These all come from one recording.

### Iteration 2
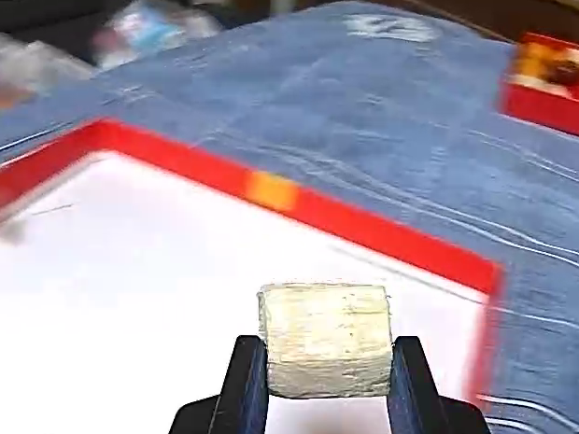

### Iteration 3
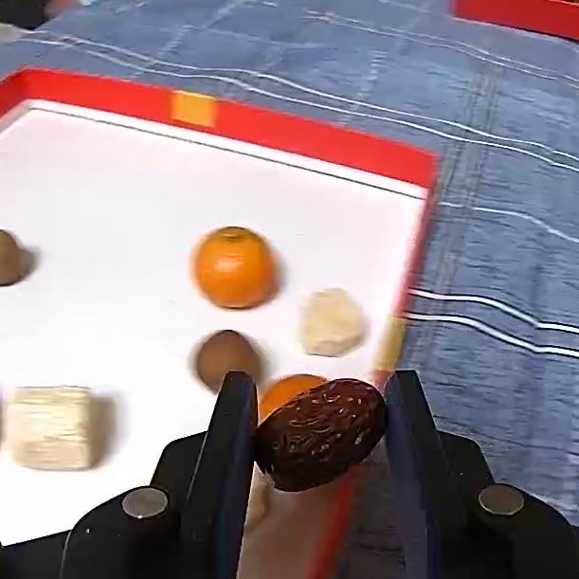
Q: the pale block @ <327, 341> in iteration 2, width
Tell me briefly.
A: Approximately 3 cm.
